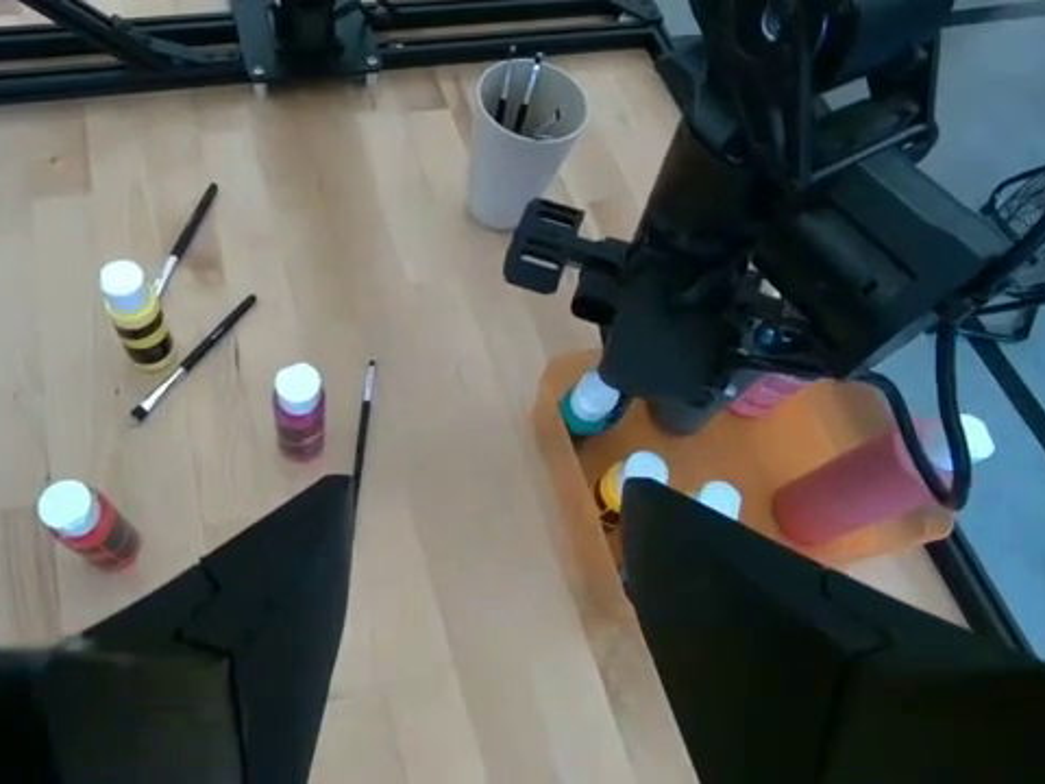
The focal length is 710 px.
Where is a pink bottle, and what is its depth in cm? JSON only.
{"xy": [863, 488], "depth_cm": 45.1}
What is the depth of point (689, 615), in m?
0.084
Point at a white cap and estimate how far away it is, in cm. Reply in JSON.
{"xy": [66, 508], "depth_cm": 37.7}
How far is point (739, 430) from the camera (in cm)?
56.9
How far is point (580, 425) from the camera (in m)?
0.489
